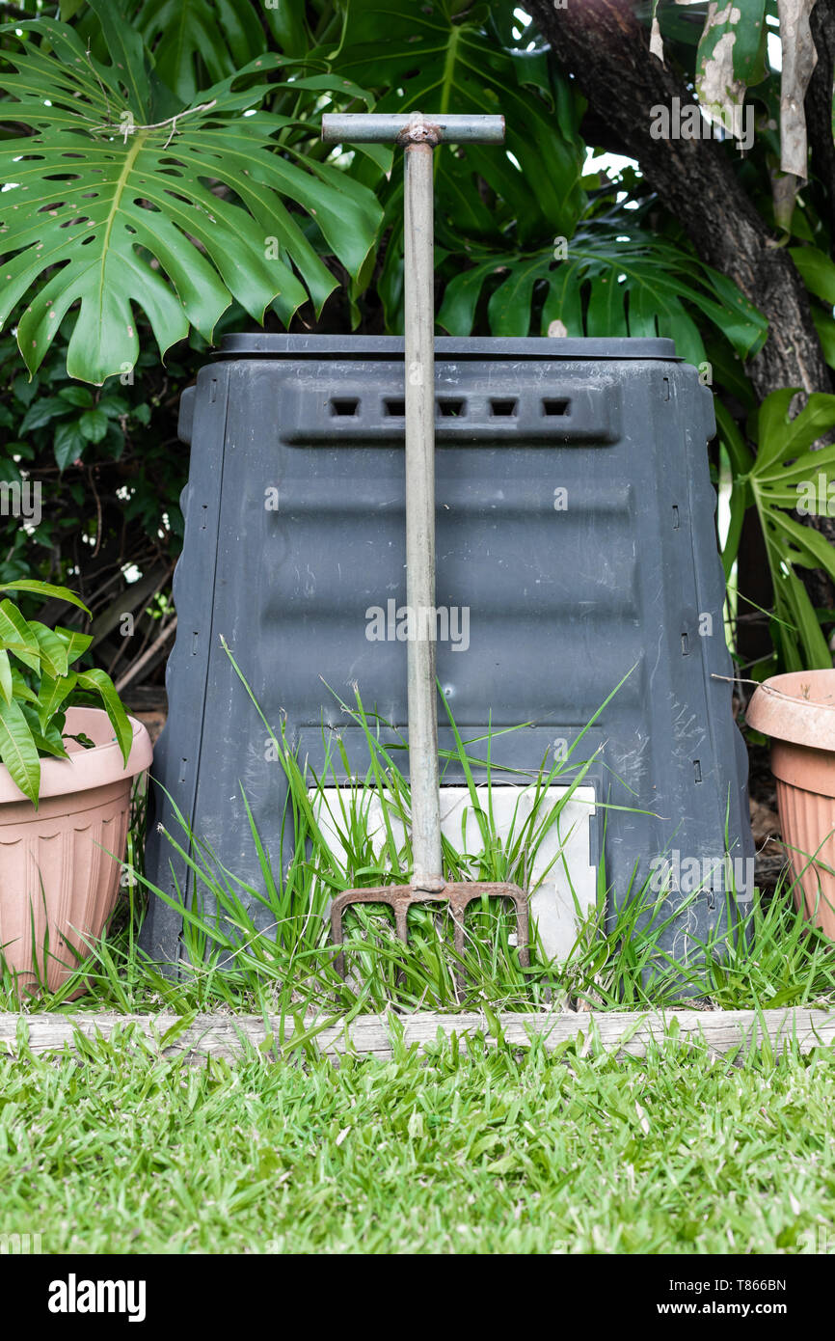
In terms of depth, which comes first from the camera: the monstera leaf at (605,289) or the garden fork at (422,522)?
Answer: the garden fork
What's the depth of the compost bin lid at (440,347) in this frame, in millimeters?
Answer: ~1469 millimeters
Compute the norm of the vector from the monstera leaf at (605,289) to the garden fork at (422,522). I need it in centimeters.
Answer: ~64.8 centimeters
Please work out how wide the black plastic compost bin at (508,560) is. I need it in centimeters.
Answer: ~74.5 centimeters
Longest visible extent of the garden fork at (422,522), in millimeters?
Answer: ~919 millimeters
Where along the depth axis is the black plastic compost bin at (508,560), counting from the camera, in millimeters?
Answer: ~1469 millimeters
